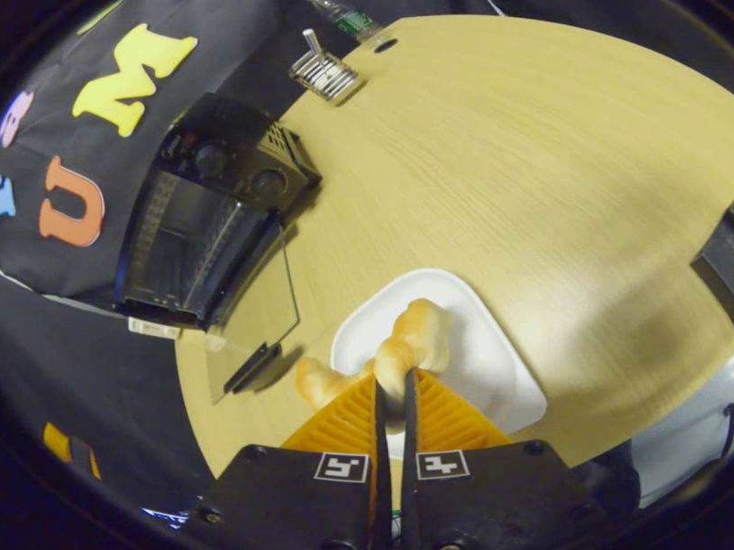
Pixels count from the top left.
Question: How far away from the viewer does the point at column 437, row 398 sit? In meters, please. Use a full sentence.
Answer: From the lens, the point at column 437, row 398 is about 0.105 meters away.

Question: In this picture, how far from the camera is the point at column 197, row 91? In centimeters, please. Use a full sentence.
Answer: The z-distance from the camera to the point at column 197, row 91 is 46.9 centimeters.

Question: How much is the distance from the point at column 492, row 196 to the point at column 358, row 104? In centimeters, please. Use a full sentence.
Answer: The point at column 492, row 196 and the point at column 358, row 104 sit about 26.3 centimeters from each other.

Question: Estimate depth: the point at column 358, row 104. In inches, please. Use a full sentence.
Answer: The point at column 358, row 104 sits 12.5 inches from the camera.

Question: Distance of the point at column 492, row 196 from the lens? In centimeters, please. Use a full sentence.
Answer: The depth of the point at column 492, row 196 is 17.3 centimeters.

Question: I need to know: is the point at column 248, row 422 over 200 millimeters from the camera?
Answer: yep

